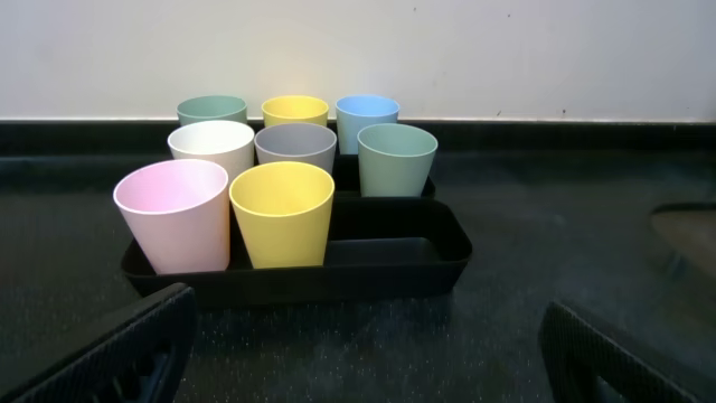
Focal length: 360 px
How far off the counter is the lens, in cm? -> It's 22.1 cm up.
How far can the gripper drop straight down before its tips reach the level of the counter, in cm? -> The drop is 13.9 cm.
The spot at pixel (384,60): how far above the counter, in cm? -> It's 12.7 cm up.
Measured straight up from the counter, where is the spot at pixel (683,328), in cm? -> It's 0.0 cm up.
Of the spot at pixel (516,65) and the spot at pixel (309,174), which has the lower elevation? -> The spot at pixel (309,174) is lower.
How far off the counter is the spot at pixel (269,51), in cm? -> It's 13.5 cm up.
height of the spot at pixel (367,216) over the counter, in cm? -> It's 3.1 cm up.
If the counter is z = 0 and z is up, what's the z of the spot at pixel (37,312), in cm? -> Its height is 0.0 cm.
